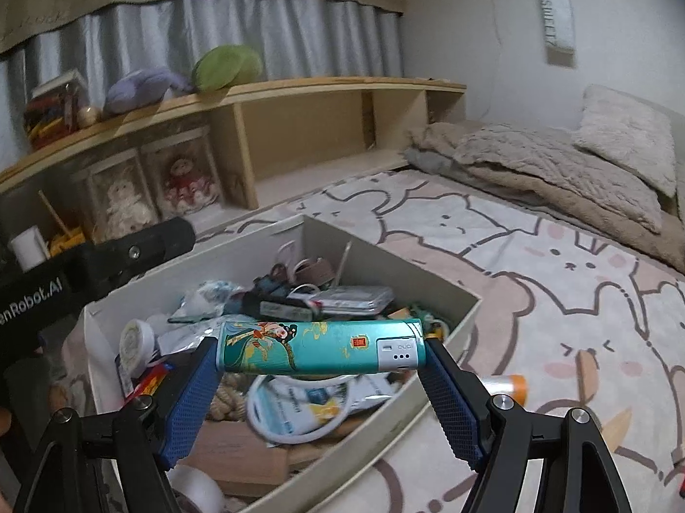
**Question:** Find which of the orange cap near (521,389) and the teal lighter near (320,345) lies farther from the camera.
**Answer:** orange cap

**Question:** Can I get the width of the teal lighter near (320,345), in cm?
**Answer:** 2

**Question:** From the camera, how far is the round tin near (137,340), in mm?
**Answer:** 241

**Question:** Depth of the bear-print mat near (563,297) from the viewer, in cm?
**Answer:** 37

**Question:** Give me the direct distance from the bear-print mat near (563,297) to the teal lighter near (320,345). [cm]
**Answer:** 47

